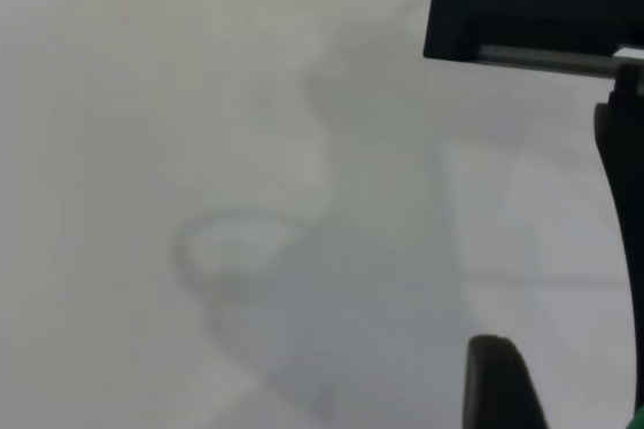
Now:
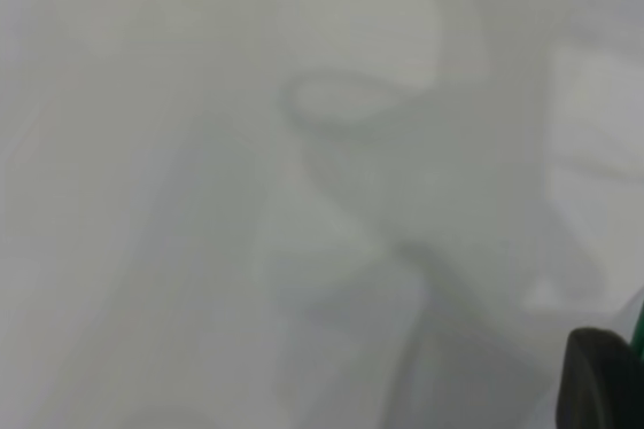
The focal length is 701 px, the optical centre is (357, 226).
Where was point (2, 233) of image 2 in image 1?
out of view
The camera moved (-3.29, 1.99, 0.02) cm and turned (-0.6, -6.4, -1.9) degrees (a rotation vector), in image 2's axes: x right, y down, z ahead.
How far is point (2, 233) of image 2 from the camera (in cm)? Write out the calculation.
Same point in image 1: out of view, so can't triangulate
Estimated depth: about 25.6 cm
